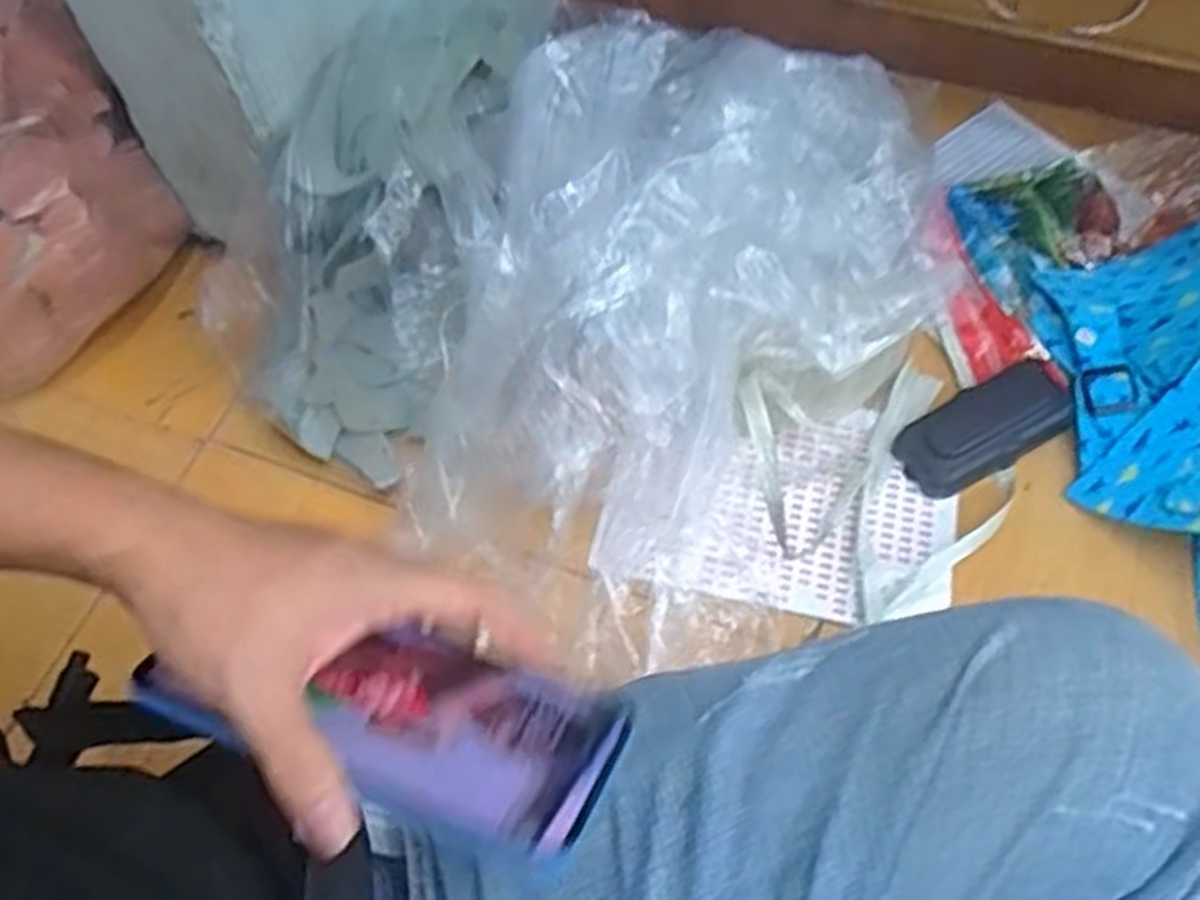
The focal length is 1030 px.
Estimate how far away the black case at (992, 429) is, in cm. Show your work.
Opposite edges: (907, 477), (1058, 381)
Real size: about 11.1 cm
Size in pixels = sqrt((1058 - 907)^2 + (477 - 381)^2) = 179 px
Distance from the camera = focal length * real size / size in pixels = 1030 * 11.1 / 179 = 63.9 cm
